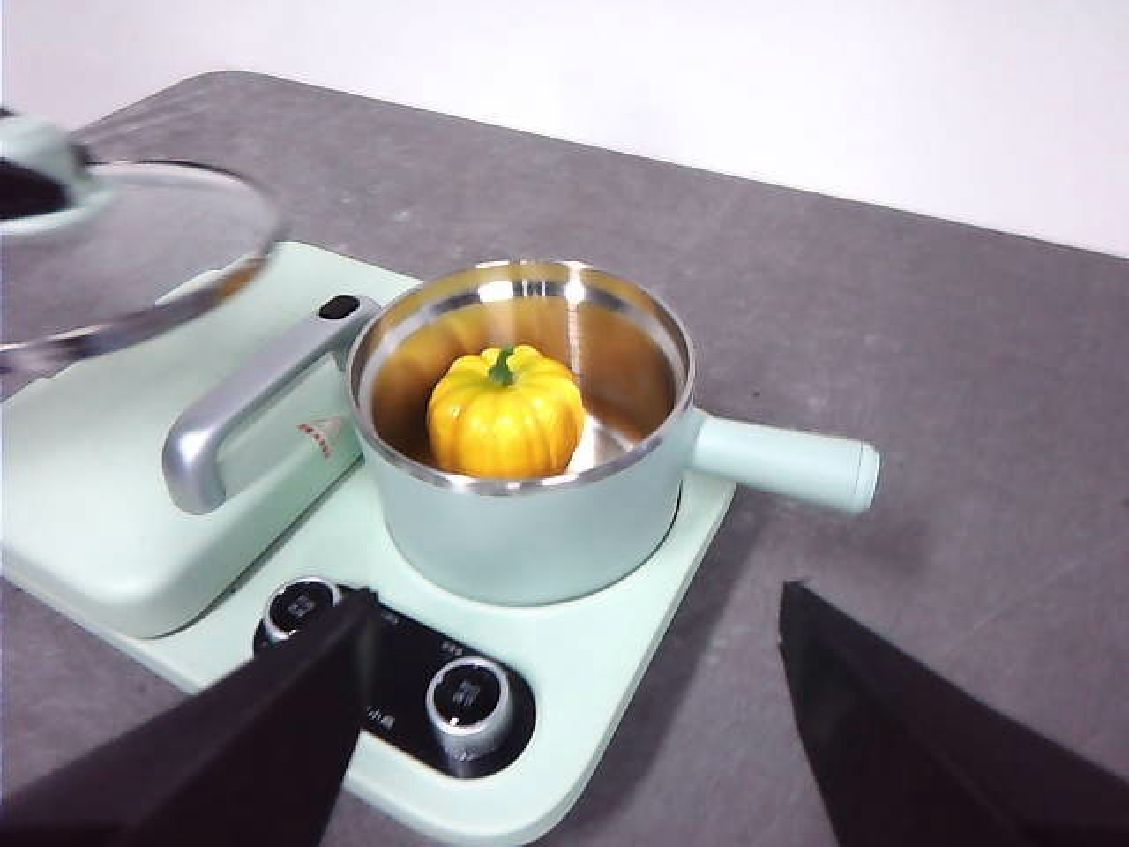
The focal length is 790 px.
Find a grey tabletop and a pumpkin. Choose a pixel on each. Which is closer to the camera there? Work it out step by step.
Grey tabletop: pixel (988, 353), depth: about 56.9 cm
Pumpkin: pixel (503, 413), depth: about 38.4 cm
Comparison: 38.4 < 56.9
Answer: pumpkin
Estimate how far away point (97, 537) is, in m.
0.351
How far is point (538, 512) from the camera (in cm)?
31.5
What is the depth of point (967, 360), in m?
0.564
